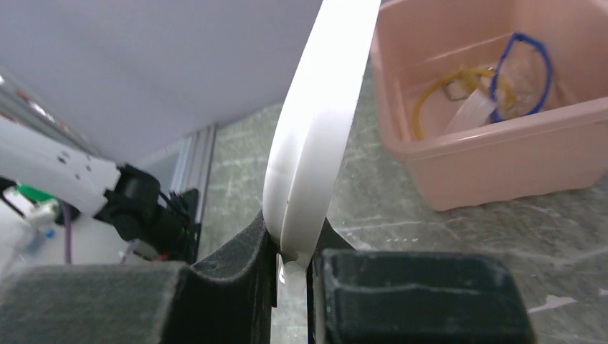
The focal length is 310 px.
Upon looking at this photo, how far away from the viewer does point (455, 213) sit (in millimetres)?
363

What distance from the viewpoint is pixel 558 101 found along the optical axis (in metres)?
0.363

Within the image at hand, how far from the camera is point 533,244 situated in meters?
0.310

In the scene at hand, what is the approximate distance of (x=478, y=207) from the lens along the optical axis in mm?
356

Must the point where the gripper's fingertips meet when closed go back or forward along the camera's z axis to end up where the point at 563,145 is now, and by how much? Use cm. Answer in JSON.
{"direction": "forward", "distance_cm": 10.6}

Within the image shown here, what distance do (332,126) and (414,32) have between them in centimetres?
46.1

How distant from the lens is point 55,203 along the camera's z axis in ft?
2.347

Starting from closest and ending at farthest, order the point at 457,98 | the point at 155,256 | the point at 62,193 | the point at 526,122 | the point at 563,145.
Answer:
the point at 526,122 < the point at 563,145 < the point at 62,193 < the point at 457,98 < the point at 155,256

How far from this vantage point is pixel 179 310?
0.038 metres

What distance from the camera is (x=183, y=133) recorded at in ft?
2.435

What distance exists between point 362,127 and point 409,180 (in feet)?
0.466

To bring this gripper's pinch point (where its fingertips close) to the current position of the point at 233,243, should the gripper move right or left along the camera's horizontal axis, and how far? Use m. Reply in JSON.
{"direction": "left", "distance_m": 0.017}

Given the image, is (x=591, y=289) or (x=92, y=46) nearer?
(x=591, y=289)

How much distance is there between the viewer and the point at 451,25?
17.78 inches

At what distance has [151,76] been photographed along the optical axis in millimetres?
631

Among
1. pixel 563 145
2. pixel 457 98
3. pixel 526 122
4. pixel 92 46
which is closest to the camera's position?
pixel 526 122

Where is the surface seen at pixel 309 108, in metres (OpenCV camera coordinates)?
(0.000, -0.017, 0.086)

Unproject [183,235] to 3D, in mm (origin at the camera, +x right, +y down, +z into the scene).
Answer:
(-207, 107, 511)

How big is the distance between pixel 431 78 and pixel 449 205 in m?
0.249

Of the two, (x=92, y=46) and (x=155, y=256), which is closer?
(x=155, y=256)

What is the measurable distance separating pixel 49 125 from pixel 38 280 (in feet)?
2.706

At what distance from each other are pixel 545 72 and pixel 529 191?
15.5cm

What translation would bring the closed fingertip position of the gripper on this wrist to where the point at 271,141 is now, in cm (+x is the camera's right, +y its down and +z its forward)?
(-6.5, -7.2, 42.9)

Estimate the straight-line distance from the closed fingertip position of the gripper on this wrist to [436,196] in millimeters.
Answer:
242

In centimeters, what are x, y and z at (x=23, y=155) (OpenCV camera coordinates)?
(-33.1, -1.7, 35.6)

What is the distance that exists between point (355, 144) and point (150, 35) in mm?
429

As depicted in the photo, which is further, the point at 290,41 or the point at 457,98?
the point at 290,41
